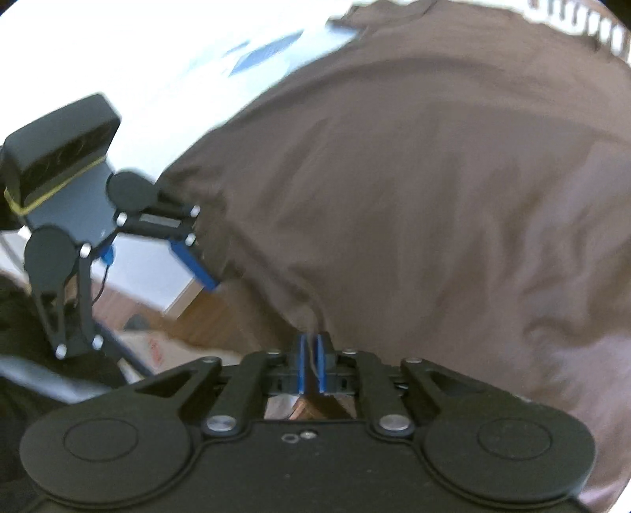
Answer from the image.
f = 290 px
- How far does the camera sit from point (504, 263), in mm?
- 151 mm.
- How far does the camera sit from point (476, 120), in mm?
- 201 mm.
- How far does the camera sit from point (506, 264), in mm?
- 151 mm.
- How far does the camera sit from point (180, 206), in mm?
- 332 mm.
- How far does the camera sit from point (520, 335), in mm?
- 136 mm.
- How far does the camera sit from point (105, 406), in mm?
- 53 mm.
